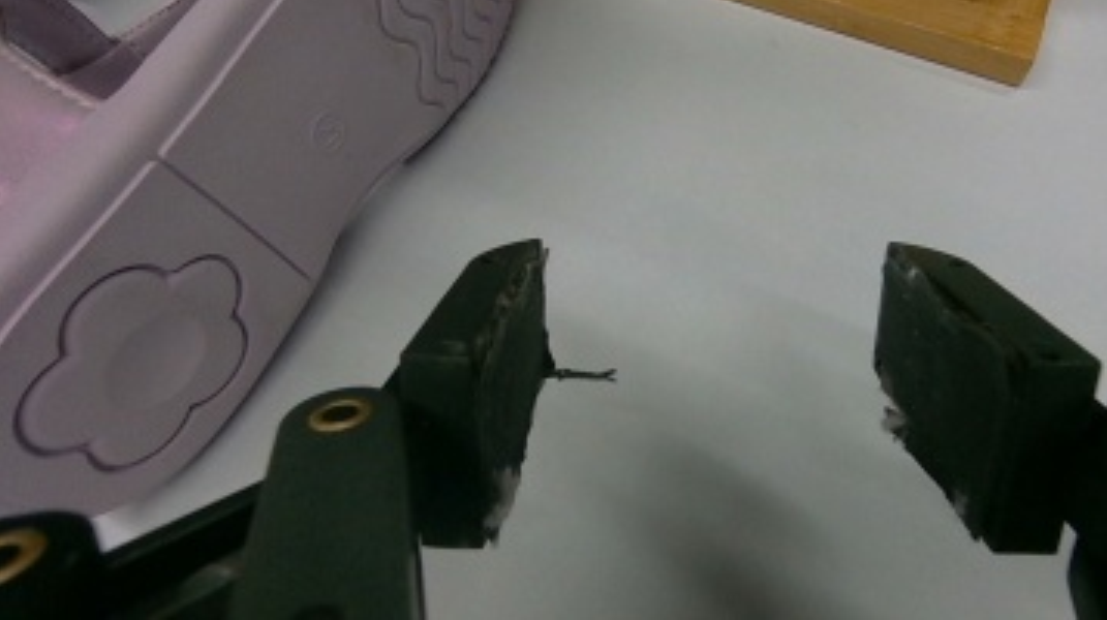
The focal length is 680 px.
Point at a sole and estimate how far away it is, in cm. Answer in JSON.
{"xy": [317, 66], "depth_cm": 12.7}
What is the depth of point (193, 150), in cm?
10.8
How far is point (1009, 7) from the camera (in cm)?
19.3
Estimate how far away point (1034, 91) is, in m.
0.186
